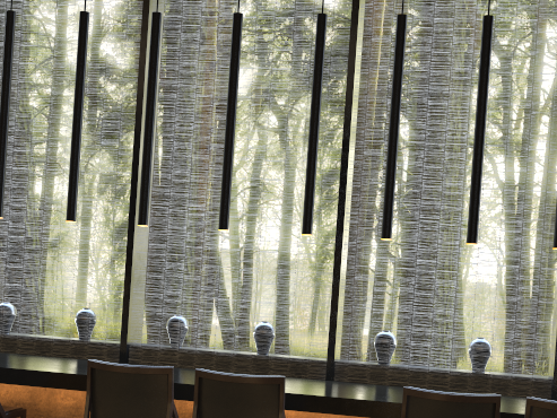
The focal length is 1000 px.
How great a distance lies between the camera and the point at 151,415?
503cm

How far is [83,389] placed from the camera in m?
5.52

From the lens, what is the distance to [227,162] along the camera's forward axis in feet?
19.2

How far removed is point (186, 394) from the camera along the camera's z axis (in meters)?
5.41

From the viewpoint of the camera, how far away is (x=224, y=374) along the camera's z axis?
192 inches

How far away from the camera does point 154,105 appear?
599cm

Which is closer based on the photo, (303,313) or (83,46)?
(83,46)

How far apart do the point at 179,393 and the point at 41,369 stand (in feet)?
2.78

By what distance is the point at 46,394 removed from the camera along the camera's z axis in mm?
5907

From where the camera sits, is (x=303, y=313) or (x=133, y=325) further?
(x=303, y=313)

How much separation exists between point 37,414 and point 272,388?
1.78 metres

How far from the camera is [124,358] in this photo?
23.2ft

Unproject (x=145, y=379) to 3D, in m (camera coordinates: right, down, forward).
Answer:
(-0.68, 0.86, 5.00)

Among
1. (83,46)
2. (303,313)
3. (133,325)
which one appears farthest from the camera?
(303,313)

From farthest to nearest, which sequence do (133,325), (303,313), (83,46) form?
1. (303,313)
2. (133,325)
3. (83,46)

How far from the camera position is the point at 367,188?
65.6 ft

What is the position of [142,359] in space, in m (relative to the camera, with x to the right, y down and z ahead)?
(-0.98, 1.09, 7.12)

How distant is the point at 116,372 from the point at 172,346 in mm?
2088

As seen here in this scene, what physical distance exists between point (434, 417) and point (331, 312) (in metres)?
2.16

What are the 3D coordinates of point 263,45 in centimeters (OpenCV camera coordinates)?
(-31, -327, 2065)

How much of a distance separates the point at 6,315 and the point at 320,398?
309 cm

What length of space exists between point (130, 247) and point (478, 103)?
2769 mm
